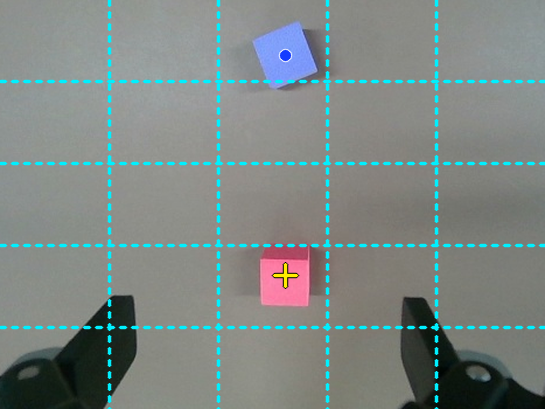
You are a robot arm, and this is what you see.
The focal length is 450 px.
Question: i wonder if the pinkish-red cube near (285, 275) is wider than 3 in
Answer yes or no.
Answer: No

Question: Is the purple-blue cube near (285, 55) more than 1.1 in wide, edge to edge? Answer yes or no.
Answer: Yes

